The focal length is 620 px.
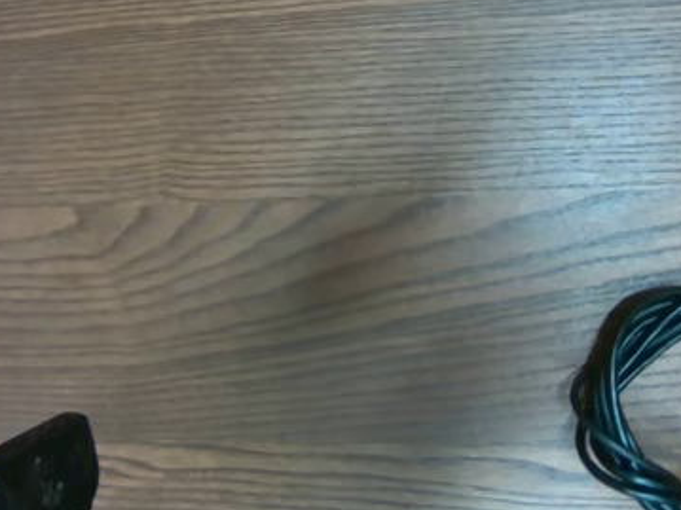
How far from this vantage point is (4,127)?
33.5 centimetres

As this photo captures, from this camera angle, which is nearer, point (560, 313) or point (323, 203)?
point (560, 313)

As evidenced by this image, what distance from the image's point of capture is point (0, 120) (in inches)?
13.18

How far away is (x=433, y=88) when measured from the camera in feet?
0.928

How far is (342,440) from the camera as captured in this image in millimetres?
305

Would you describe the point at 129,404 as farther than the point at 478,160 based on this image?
Yes

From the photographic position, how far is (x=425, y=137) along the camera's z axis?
0.285 meters

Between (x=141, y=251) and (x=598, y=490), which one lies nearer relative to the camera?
(x=598, y=490)

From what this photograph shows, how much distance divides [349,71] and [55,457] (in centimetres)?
23.6

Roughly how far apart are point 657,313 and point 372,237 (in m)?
0.132

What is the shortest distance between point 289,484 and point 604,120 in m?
0.231

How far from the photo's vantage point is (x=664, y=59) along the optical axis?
25.8cm

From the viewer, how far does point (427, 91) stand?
0.284 metres

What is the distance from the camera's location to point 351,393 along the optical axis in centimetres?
30.2

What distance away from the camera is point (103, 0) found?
0.317 metres

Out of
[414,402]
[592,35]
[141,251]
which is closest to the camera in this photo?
[592,35]

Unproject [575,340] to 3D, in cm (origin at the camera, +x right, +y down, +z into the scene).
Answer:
(10.9, 3.9, 27.6)

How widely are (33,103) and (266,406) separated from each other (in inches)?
7.70

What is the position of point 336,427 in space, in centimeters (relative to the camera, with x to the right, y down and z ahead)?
(-0.1, 8.4, 30.5)

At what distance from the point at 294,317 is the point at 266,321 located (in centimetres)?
1.5

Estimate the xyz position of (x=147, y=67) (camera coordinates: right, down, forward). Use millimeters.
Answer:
(-95, -94, 314)

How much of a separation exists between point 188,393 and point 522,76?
0.224 meters

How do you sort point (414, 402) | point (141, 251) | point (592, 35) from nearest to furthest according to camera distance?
point (592, 35), point (414, 402), point (141, 251)
